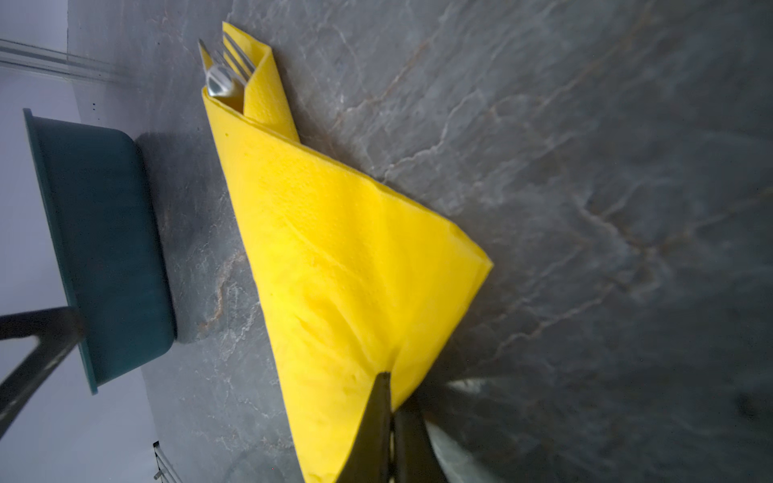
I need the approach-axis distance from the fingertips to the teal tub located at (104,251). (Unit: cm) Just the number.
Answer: 14.6
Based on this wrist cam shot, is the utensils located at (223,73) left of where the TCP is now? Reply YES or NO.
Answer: YES
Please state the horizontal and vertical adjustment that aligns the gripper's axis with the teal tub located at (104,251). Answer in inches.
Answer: left 9.8, then down 1.3
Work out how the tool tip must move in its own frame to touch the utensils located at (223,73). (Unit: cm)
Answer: left 7.4, then up 9.2, then forward 8.0
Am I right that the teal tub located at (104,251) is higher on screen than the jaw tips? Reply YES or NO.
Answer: YES
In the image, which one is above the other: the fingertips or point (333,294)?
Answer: point (333,294)
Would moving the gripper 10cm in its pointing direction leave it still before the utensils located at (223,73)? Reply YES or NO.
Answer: NO
